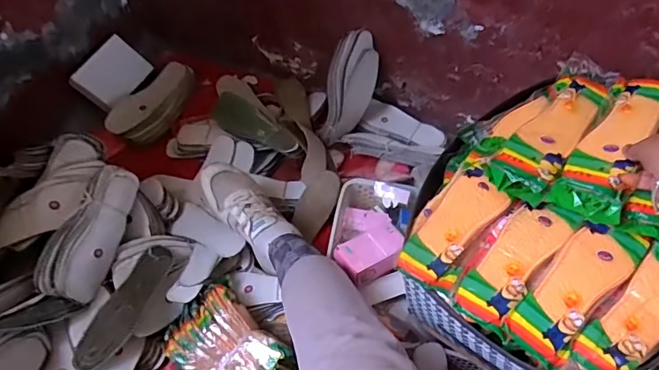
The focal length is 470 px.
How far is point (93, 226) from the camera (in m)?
0.766
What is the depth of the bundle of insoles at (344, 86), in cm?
96.0
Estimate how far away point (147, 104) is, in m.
1.036
